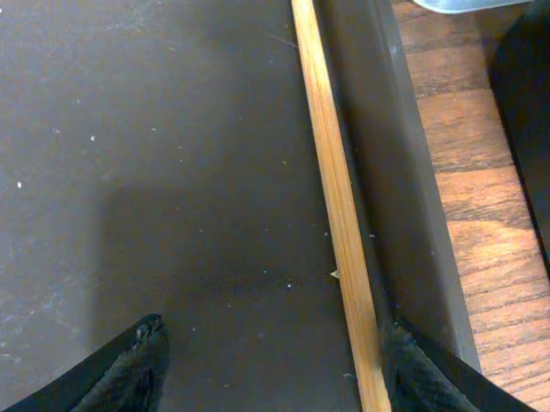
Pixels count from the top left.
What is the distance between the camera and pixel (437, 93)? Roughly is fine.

11 cm

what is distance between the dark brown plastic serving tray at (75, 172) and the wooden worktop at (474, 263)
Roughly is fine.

11 cm

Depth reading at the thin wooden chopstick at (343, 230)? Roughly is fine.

10 cm

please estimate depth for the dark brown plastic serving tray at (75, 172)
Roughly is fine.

10 cm

